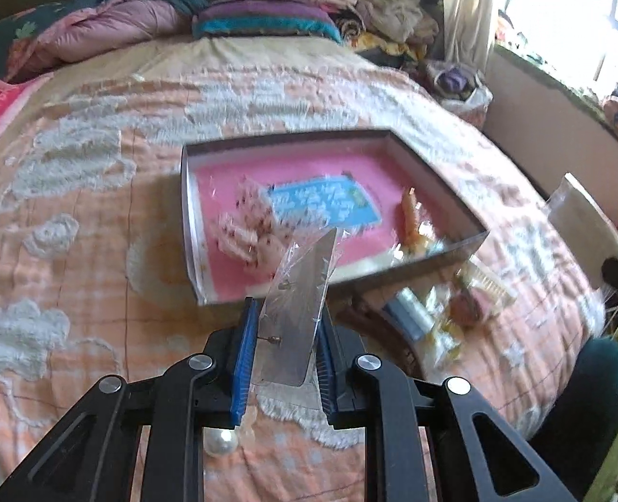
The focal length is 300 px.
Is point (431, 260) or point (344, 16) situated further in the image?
point (344, 16)

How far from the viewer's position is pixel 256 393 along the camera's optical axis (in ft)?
0.65

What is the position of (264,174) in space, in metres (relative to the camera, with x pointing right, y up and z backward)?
(-0.054, 0.094, -0.354)

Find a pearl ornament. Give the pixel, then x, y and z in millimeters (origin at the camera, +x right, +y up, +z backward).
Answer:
[221, 443], at (-52, -123, -153)

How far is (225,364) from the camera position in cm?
8.1

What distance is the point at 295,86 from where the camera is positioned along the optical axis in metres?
0.57

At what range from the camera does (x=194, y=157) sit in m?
0.33

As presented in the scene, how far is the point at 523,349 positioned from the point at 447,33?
190.1cm

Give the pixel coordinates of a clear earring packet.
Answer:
(300, 299)

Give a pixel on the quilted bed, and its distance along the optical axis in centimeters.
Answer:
(57, 265), 22.4 centimeters

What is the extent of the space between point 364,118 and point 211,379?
53.3 centimetres

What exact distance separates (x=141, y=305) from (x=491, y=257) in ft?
1.28

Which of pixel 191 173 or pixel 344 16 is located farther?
pixel 344 16

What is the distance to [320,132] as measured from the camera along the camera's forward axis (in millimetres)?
382

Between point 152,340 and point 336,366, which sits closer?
point 336,366

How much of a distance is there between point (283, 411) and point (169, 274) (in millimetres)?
154

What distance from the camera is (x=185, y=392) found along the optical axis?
65 millimetres

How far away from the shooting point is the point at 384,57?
1.45 meters

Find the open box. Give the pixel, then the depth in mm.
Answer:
[436, 179], 353 mm

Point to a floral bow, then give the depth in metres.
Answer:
[245,229], 0.251 metres

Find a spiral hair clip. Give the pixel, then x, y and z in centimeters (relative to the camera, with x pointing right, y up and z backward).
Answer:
(410,213), at (11.4, 4.1, -31.5)

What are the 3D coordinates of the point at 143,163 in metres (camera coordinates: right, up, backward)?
(-0.220, 0.116, -0.341)

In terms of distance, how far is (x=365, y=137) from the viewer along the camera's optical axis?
1.348ft
